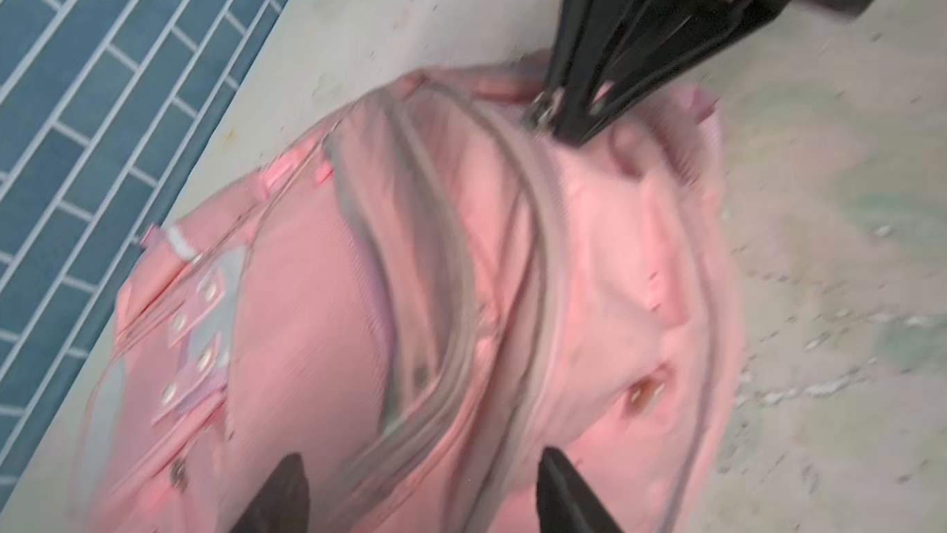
Question: How long is a straight line from the fingertips to the bag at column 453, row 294? Use a full sentence.
Answer: The bag is located 7.3 centimetres from the end effector's fingertips.

